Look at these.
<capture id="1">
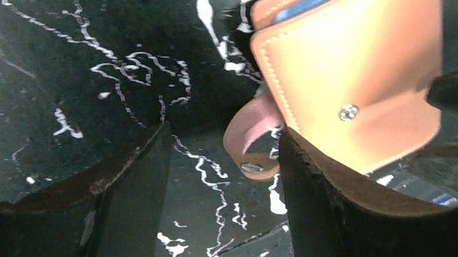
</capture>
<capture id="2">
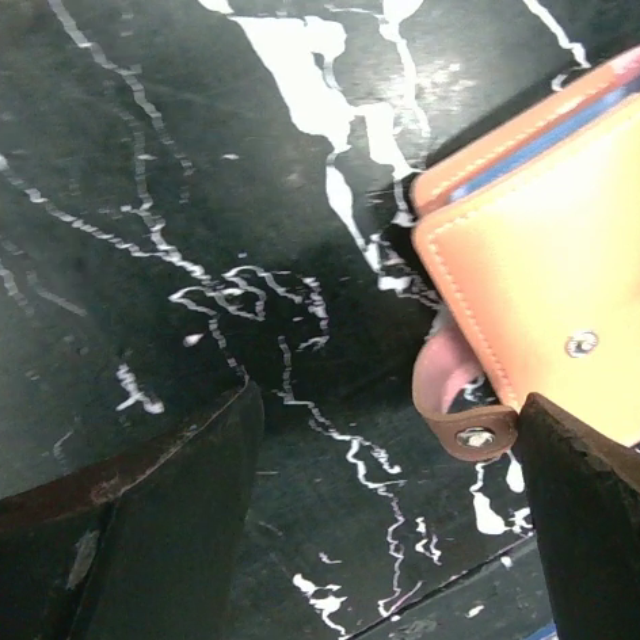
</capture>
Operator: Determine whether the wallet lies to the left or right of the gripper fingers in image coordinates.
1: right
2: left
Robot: 1
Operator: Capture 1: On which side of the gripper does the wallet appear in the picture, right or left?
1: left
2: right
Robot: 2
